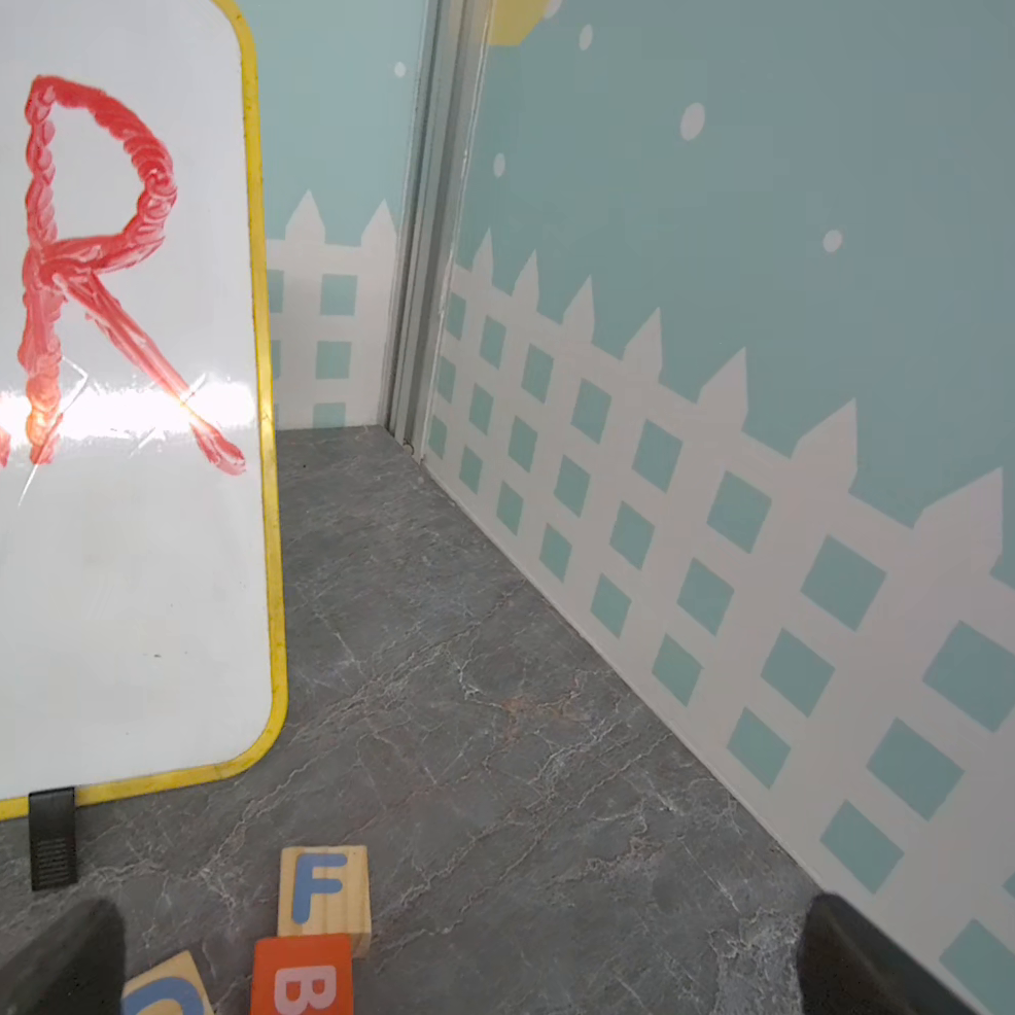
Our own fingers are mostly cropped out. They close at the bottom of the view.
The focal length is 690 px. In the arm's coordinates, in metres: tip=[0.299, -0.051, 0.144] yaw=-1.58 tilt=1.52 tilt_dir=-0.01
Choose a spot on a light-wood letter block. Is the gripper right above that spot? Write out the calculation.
Light-wood letter block: at (322, 876)
Where the gripper would land: below the picture
Gap right in the picture ~ -0.031 m
Gap up in the picture ~ 0.094 m
Picture right, in the arm's axes = (cos(yaw), sin(yaw)) = (cos(-1.58), sin(-1.58)) = (-0.009, -1.000)
Picture up, in the arm's axes = (-sin(yaw), cos(yaw)) = (1.000, -0.009)
Move = gap right * picture right + gap up * picture up = -0.031 * (-0.009, -1.000) + 0.094 * (1.000, -0.009) = (0.094, 0.030) m
New position = tip + move = (0.299, -0.051) + (0.094, 0.030) = (0.393, -0.021) m
Distance to move = sqrt(0.094**2 + 0.030**2) = 0.099 m
Lined up (within 0.02 m)? 0.099 >= 0.02, so no
